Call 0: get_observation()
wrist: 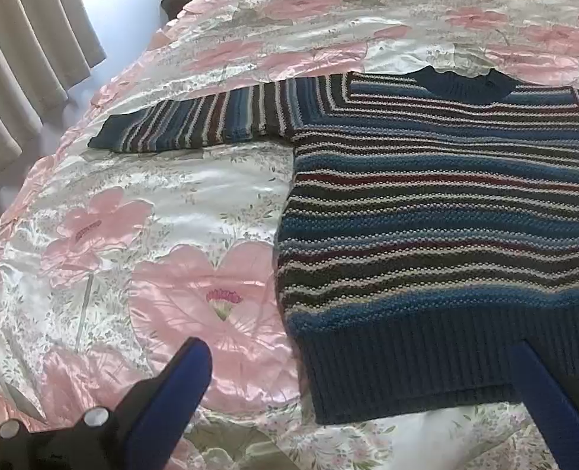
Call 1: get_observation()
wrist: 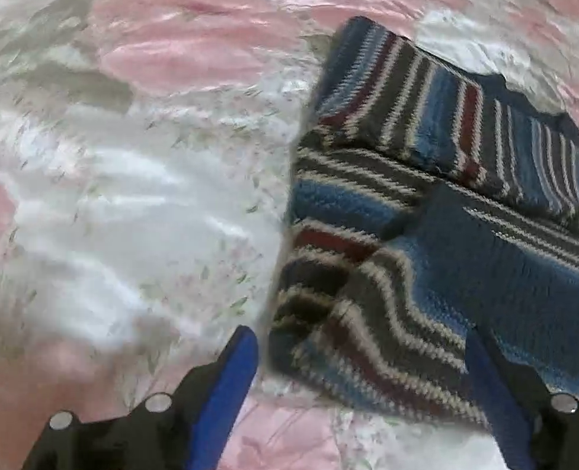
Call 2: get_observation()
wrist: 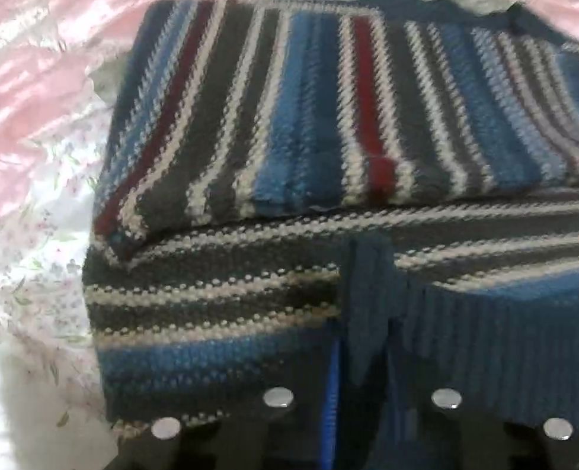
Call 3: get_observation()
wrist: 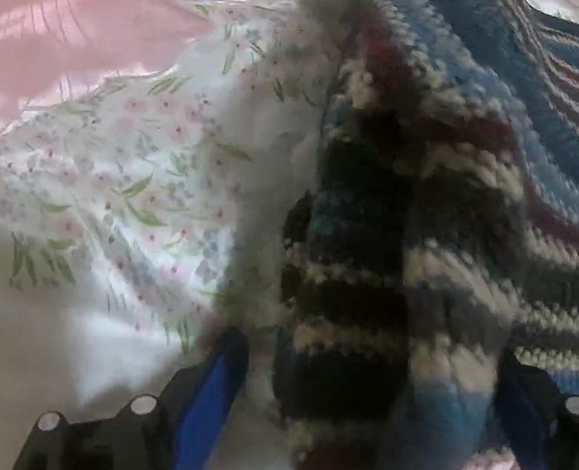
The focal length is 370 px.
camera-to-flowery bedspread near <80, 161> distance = 0.107 m
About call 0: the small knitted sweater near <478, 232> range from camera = 0.344 m
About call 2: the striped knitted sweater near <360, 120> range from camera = 0.184 m
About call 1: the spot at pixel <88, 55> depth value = 0.253 m
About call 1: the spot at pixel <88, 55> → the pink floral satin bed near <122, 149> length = 0.119 m
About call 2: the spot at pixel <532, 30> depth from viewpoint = 0.240 m
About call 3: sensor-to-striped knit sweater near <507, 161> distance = 0.072 m
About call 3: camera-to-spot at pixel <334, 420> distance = 0.084 m
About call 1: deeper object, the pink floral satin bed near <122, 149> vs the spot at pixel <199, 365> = the pink floral satin bed near <122, 149>
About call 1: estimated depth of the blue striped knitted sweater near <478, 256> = 0.245 m
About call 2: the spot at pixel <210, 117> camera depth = 0.185 m
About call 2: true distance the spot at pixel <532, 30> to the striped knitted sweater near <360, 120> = 0.226 m
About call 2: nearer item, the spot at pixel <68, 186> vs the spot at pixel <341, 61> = the spot at pixel <68, 186>
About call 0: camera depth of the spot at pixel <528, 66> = 0.551 m
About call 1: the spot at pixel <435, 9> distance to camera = 0.383 m
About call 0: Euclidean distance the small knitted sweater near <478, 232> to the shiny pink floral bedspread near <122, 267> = 0.399 m
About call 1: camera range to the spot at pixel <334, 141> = 0.256 m
